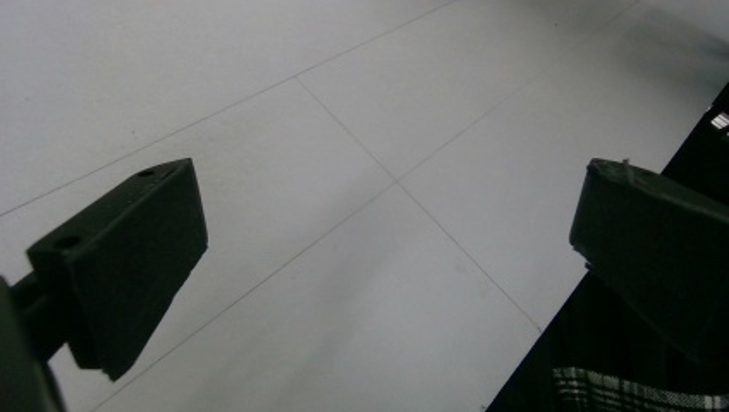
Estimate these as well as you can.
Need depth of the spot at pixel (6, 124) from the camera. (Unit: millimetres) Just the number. 179
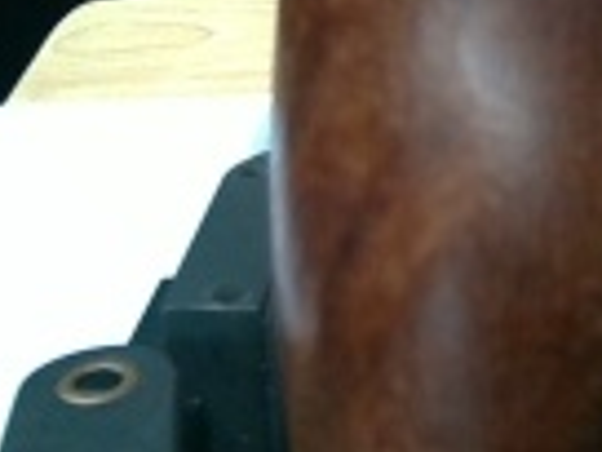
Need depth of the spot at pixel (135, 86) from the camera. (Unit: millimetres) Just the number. 510
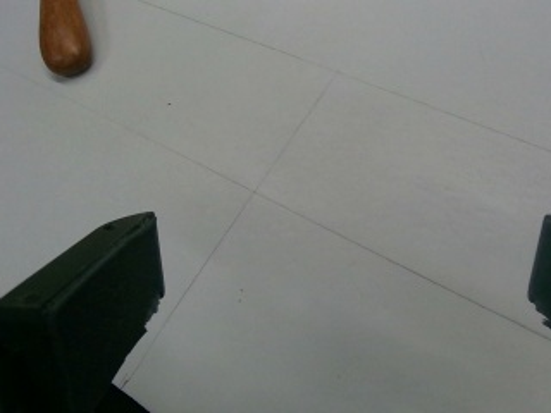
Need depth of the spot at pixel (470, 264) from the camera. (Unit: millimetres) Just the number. 167
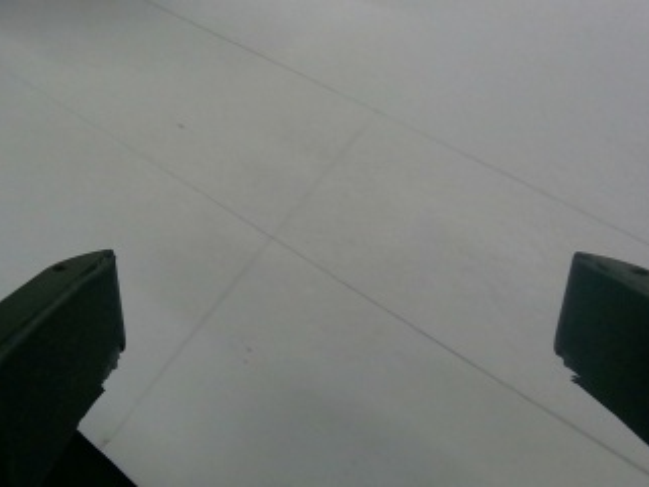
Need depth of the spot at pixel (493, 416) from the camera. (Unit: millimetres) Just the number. 169
